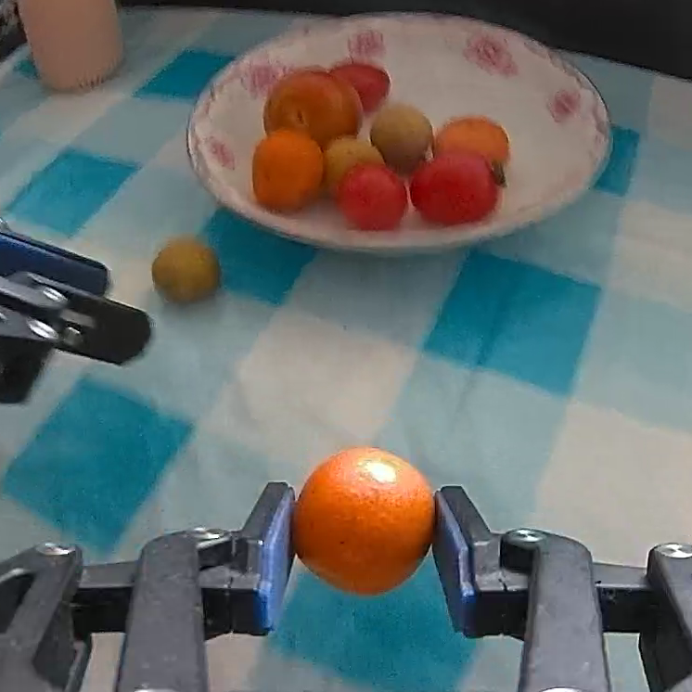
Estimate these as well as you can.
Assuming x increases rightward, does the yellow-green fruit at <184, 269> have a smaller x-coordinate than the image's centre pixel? yes
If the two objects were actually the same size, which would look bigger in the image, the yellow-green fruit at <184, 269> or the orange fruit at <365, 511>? the orange fruit
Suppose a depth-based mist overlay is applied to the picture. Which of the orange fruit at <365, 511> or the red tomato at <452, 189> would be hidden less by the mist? the orange fruit
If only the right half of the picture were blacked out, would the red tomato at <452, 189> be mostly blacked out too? yes
